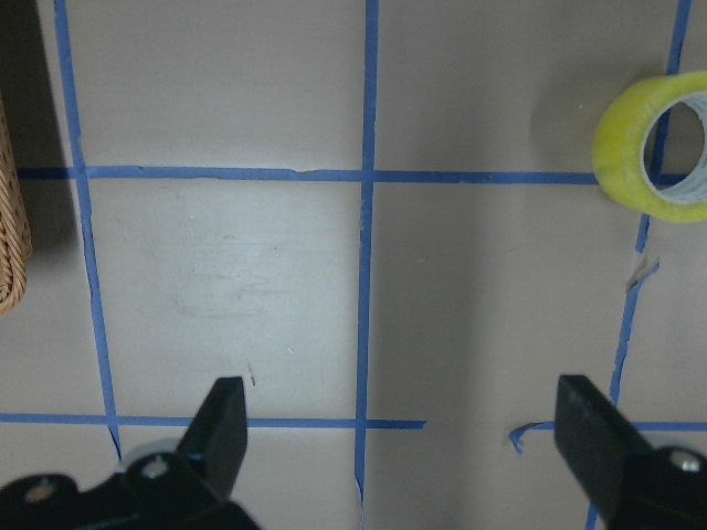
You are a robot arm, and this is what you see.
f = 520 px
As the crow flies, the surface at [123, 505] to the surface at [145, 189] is 38.1 centimeters.
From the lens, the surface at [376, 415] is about 49.2 centimeters away.
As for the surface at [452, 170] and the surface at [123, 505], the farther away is the surface at [452, 170].
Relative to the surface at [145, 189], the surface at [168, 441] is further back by 6.7 centimeters.
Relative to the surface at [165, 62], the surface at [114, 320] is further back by 6.2 centimeters.
